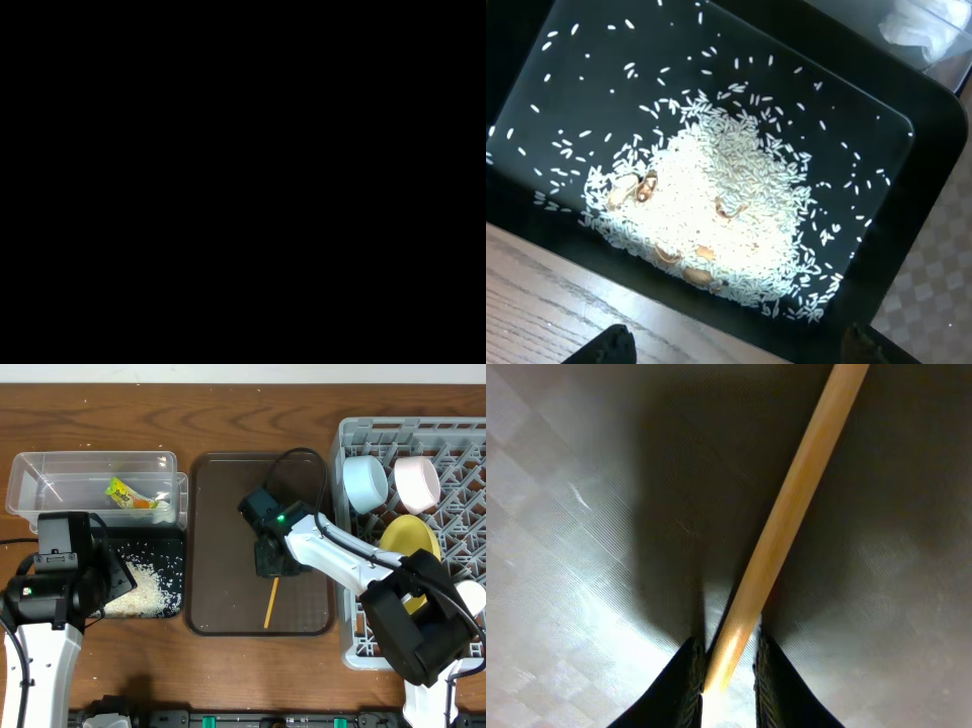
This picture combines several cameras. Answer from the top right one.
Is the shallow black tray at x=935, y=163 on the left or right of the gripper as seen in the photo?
Pretty sure it's right.

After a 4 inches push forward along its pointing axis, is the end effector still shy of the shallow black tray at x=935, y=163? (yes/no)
Yes

